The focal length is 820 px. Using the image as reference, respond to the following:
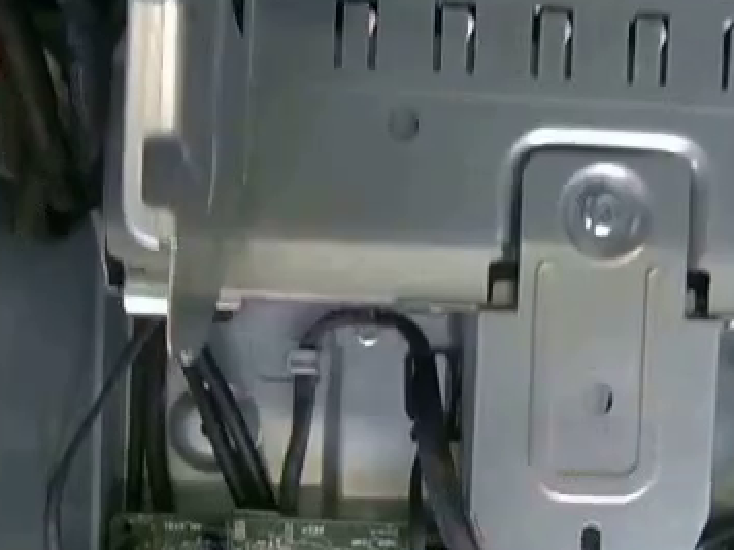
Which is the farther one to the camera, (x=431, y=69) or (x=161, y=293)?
(x=431, y=69)

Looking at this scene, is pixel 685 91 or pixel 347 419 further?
pixel 347 419

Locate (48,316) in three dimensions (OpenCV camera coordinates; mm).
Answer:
(-76, 10, 196)

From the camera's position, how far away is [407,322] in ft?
0.642

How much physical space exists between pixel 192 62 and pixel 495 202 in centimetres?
7.3

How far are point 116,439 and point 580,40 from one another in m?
0.177

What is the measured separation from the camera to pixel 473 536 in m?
0.163

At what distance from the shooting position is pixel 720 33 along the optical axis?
0.162 meters

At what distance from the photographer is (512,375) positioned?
159 mm

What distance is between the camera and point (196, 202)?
0.373 feet

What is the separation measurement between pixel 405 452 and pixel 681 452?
11.0 cm

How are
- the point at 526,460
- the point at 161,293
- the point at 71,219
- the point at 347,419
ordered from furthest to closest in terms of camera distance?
the point at 347,419 → the point at 71,219 → the point at 526,460 → the point at 161,293

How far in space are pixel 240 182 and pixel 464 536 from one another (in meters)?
0.085

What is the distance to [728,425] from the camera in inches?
9.98

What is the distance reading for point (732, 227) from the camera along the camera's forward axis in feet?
0.530

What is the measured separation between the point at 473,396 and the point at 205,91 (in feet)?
0.261

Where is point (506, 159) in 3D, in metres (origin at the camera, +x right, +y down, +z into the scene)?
(0.027, -0.022, 0.162)

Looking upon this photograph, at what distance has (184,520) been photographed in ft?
0.780

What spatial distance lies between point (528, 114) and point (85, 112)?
0.267 feet

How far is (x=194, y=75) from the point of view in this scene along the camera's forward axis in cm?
10.9

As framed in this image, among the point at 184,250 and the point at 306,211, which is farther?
the point at 306,211

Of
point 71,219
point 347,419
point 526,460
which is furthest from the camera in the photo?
point 347,419

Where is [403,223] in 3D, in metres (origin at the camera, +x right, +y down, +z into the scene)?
(0.007, -0.010, 0.161)
